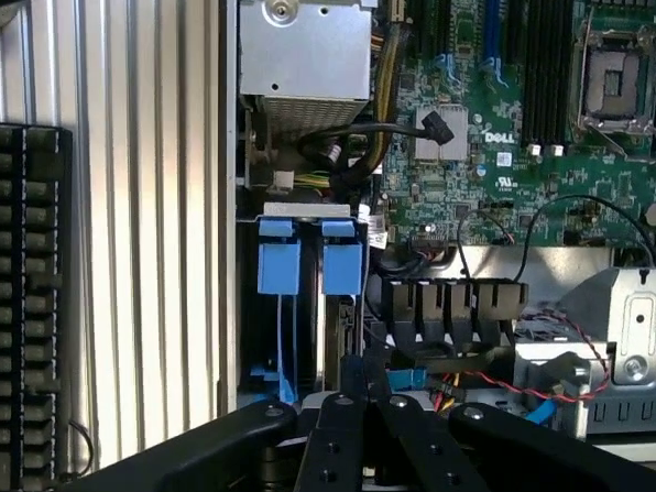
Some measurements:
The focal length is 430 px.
point 515,231 depth (cm):
38.5
point 35,228 camera distance (cm):
33.3
point 315,325 distance from viewpoint (cm):
24.7
distant one of point 170,18, point 337,18:
point 170,18
sensor-to-point 107,176 distance (cm):
36.6
